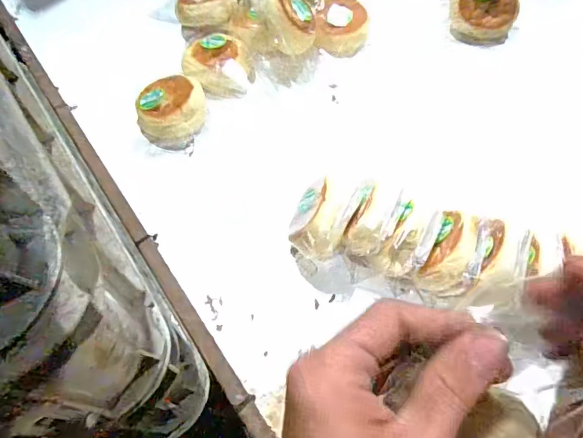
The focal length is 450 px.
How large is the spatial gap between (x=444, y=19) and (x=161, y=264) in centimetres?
53.4

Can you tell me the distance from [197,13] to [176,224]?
322 mm

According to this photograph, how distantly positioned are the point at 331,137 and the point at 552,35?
37.7 cm

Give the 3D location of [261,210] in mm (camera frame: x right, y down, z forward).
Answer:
(-37, -10, 547)

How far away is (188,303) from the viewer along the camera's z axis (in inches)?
18.85

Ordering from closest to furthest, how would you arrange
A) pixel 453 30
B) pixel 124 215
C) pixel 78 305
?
pixel 78 305 < pixel 124 215 < pixel 453 30

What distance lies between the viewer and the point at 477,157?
572 millimetres

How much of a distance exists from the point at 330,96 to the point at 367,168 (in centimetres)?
12.2

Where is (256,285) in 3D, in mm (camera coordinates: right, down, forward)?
(-38, 73, 493)

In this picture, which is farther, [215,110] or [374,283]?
[215,110]

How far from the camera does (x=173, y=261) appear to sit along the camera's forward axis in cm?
50.3

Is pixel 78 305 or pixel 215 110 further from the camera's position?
pixel 215 110

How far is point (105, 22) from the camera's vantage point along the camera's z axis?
70.9cm

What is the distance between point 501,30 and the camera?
647 millimetres

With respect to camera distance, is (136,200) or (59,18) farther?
(59,18)

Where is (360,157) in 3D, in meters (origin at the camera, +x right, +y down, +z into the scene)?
(0.088, -0.077, 0.566)

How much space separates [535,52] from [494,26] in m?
0.07

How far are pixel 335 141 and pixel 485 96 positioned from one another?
218 millimetres

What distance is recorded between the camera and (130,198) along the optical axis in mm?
541

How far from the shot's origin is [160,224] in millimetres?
527

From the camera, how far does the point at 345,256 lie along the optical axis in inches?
19.08

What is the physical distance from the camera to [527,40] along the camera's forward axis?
652 millimetres

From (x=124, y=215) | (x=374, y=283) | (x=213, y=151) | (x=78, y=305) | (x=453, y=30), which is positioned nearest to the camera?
(x=78, y=305)
